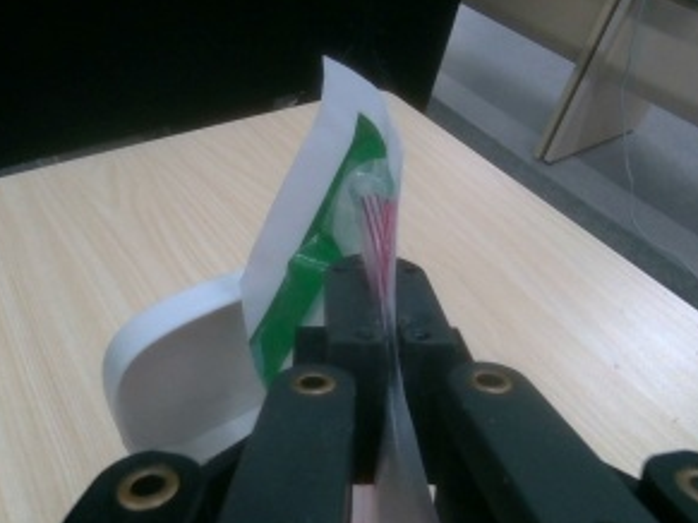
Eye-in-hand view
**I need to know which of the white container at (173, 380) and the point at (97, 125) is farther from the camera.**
the point at (97, 125)

